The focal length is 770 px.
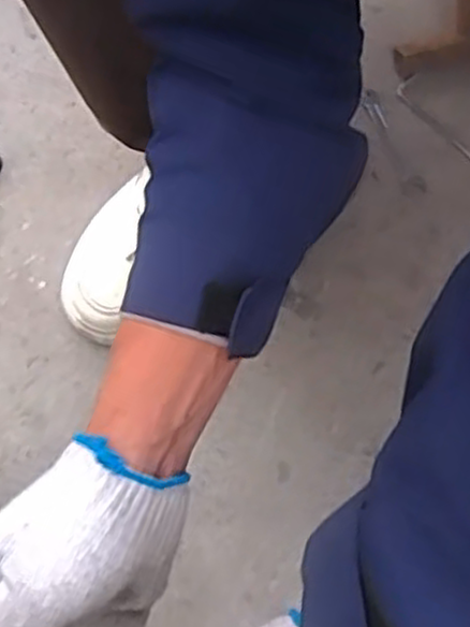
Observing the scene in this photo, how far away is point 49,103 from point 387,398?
0.421m

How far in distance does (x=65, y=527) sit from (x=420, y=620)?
0.151m

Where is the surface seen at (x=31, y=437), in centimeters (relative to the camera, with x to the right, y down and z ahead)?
(-17.3, 10.3, 66.5)

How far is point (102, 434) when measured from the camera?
1.224 feet

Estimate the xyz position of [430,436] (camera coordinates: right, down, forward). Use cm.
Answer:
(7.3, 4.5, 30.4)

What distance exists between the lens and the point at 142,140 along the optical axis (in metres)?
0.530

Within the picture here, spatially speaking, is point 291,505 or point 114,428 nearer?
point 114,428

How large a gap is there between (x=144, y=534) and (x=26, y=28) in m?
0.572

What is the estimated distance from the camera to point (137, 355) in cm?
37.9

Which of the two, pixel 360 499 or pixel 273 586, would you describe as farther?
pixel 273 586

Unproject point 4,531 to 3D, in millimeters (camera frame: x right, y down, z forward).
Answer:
(-104, 97, 360)

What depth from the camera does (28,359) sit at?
26.99 inches

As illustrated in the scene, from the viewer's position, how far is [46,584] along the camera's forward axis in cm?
34.0

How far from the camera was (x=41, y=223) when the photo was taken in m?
0.712

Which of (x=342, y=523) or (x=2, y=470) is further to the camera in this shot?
(x=2, y=470)

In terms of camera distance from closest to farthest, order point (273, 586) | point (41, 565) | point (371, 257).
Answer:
point (41, 565) → point (273, 586) → point (371, 257)

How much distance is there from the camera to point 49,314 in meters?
0.698

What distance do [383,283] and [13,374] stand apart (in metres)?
0.343

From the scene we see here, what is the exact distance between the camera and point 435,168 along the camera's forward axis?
2.425ft

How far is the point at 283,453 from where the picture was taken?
0.686m

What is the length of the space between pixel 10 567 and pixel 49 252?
0.403 metres

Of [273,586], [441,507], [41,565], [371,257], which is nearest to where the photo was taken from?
[441,507]

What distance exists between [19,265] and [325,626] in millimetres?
478
